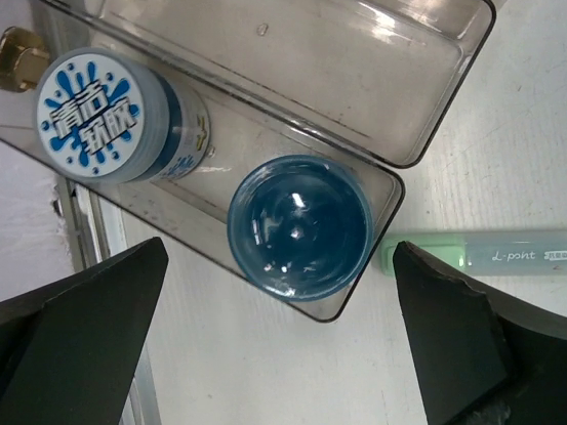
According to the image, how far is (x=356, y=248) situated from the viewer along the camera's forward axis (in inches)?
6.67

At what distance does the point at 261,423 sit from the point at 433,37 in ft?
0.856

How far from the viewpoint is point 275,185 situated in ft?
0.563

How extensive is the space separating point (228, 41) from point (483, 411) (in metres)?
0.232

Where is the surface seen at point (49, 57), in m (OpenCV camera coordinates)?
(-0.142, -0.094, 0.244)

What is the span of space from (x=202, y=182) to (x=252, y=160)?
0.120 feet

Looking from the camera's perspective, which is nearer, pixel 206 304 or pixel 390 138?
pixel 390 138

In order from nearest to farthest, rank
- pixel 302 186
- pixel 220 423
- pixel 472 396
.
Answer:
pixel 472 396 → pixel 302 186 → pixel 220 423

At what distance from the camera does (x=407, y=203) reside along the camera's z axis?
230 millimetres

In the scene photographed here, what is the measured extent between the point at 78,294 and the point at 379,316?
0.186 m

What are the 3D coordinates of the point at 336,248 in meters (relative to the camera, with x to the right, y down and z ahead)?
(0.023, 0.015, 0.171)

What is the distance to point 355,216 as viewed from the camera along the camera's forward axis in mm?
167

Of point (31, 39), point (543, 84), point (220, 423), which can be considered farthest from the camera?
point (220, 423)

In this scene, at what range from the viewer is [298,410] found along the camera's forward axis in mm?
260

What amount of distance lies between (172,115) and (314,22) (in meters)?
0.100

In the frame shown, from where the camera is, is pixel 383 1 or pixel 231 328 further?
pixel 231 328

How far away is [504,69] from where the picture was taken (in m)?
0.211

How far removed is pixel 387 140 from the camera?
0.229 metres

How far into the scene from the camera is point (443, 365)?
0.331 feet

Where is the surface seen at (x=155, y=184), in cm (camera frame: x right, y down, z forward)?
(-8.4, -1.8, 26.6)

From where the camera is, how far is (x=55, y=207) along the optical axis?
285 mm

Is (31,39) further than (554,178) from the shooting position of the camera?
Yes

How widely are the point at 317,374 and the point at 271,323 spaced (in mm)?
43
